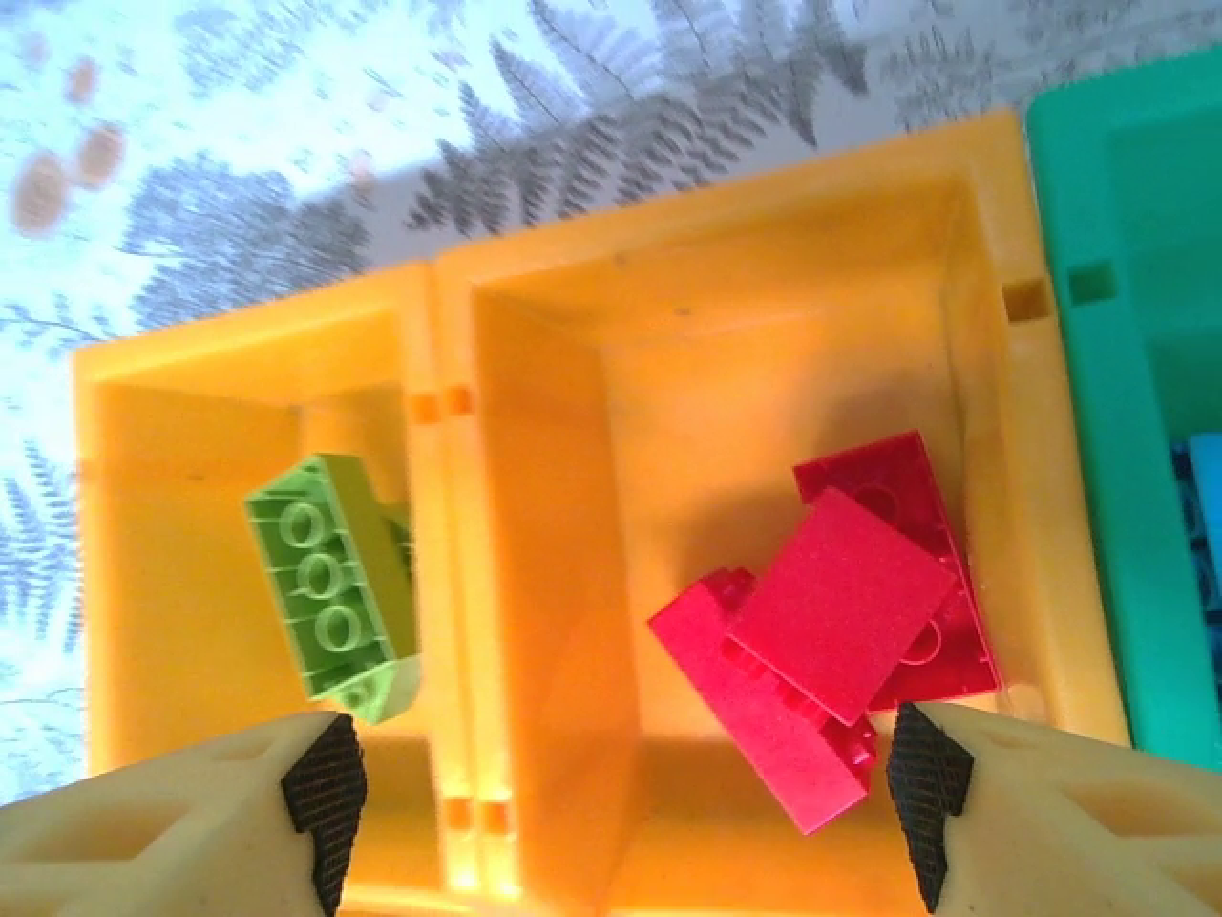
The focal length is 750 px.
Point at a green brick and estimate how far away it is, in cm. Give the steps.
Position in the image: (337, 585)
Opposite edges: (306, 460), (392, 717)
Span in pixels = √((392 - 306)² + (717 - 460)²) = 271 px
Actual span ≈ 7.9 cm
Distance from the camera = focal length × actual span / span in pixels = 750 × 7.9 / 271 = 21.9 cm
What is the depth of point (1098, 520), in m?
0.121
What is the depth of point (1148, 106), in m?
0.121
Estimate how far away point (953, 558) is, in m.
0.178
